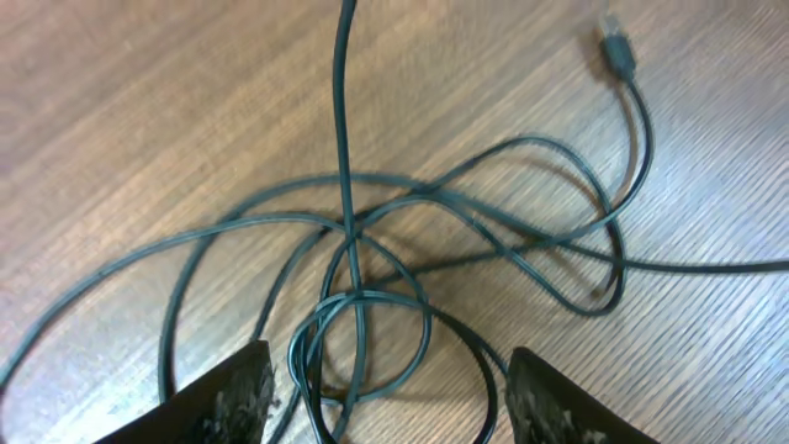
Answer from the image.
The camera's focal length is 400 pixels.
How far forward along the gripper's pointing direction does the small plug sit relative to the gripper's fingertips? Report lengths in inches.
Looks like 5.6 inches.
Report the horizontal and vertical correction that brings the gripper in line with the small plug. Report lengths in inches.
4.2 inches to the right and 2.6 inches up, then it's aligned.
